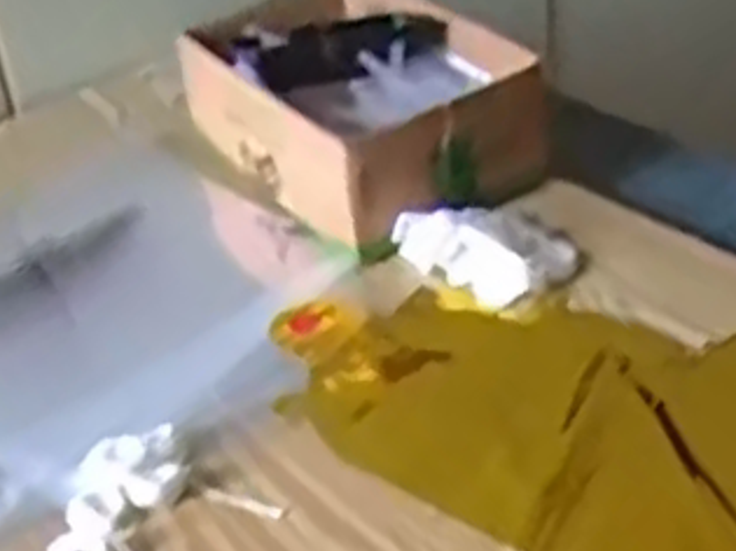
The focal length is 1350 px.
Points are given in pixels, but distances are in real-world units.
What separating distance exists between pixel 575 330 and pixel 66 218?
29.8 cm

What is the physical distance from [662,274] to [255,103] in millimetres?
226

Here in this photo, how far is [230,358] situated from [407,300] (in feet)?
0.292

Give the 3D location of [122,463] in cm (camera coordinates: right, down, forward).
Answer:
(-10.1, 7.8, 55.9)

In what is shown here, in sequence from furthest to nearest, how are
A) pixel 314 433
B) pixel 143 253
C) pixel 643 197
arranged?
pixel 643 197 > pixel 143 253 > pixel 314 433

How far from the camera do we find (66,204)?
0.759 meters

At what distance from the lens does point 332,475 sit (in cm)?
55.1

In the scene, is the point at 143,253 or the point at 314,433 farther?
the point at 143,253

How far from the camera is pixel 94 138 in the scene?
82.8 cm

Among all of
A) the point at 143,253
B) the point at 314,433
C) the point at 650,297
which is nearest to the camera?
the point at 314,433

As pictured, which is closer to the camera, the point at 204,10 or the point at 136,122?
the point at 136,122

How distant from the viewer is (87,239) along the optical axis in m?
0.723

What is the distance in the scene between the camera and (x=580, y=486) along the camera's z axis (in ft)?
1.726

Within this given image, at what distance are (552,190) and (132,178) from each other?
0.239m

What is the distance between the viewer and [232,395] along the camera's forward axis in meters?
0.603

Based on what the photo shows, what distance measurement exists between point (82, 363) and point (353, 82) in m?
0.210

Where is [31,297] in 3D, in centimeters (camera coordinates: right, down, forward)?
(-17.0, 1.1, 68.4)

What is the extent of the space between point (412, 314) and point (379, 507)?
0.422ft

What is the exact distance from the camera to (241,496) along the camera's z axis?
54.7 cm

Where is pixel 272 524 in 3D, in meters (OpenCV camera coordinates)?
(-0.038, 0.098, 0.533)

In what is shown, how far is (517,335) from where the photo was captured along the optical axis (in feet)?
1.990

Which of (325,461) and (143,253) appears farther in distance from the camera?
(143,253)

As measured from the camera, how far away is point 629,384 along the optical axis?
567mm
